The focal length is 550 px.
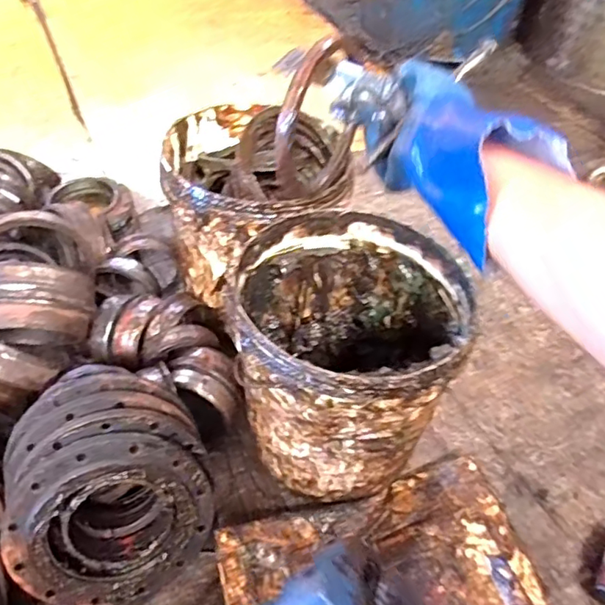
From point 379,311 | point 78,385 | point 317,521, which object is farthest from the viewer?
point 379,311

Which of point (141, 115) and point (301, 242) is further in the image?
point (141, 115)

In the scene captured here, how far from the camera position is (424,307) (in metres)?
0.790

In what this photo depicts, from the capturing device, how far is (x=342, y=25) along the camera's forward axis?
180.7 centimetres

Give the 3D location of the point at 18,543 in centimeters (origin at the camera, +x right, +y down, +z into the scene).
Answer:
(-32.4, 27.6, 62.9)

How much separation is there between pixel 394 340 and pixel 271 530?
13.00 inches

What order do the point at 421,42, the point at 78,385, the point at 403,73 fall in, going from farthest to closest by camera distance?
the point at 421,42 → the point at 78,385 → the point at 403,73

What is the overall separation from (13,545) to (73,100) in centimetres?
117.7

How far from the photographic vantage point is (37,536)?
63.5 cm

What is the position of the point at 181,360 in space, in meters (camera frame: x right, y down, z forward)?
(-0.181, 0.087, 0.824)

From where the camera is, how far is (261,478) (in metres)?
0.828

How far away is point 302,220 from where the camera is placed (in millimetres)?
766

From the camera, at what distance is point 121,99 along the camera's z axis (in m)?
1.461

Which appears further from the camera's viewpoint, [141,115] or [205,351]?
[141,115]

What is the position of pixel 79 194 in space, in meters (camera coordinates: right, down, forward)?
(-0.455, -0.220, 1.125)

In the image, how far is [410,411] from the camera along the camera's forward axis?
65.0 cm

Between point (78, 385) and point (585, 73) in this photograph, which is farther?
point (585, 73)

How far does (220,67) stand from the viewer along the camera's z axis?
5.213 ft

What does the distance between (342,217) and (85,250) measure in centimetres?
40.6

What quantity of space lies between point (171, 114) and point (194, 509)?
109.3cm

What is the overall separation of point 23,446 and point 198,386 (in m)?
0.231

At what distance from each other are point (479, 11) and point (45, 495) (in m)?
1.505

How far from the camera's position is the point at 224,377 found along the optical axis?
2.655 ft
